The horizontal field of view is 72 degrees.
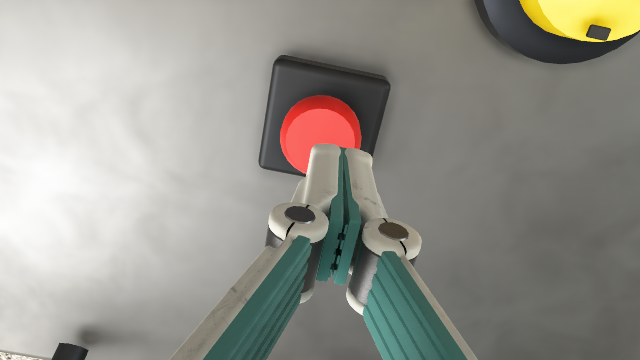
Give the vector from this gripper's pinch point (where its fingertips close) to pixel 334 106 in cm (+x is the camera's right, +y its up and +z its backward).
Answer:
(0.2, 4.5, -7.7)

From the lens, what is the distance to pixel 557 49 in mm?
252

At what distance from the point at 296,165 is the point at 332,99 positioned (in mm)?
44

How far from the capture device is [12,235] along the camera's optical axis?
0.35m

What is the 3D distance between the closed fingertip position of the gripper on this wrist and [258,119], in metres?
0.15

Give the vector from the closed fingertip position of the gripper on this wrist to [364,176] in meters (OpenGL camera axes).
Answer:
(0.009, 0.005, 0.015)

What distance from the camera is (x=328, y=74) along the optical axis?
0.27 m

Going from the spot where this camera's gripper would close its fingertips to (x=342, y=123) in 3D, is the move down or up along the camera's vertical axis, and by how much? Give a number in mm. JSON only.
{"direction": "up", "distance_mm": 35}

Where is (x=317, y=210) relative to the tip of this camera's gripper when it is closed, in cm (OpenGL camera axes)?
(-0.7, -0.5, 4.4)

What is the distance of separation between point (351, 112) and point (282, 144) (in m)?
0.04

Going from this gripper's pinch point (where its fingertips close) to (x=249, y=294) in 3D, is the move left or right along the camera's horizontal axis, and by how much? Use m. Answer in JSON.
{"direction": "left", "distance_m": 0.022}

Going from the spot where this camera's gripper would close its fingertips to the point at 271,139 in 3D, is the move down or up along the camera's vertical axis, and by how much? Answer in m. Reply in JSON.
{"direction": "up", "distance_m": 0.030}

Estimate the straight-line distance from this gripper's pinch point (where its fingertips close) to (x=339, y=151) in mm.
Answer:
15

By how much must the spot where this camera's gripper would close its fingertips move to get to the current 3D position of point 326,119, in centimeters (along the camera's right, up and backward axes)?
(-0.3, 3.8, -7.7)

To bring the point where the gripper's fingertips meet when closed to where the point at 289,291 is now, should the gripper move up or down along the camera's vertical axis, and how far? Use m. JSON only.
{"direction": "down", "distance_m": 0.024}

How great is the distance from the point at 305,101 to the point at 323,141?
0.082 ft

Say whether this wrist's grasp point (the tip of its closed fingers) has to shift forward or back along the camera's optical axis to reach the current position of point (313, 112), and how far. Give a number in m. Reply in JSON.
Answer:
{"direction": "forward", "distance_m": 0.076}

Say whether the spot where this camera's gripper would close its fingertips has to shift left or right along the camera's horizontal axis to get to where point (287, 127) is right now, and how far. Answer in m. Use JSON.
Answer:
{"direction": "left", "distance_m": 0.025}

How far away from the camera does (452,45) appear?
28.1cm

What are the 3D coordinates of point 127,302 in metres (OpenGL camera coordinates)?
(-0.162, -0.103, -0.372)
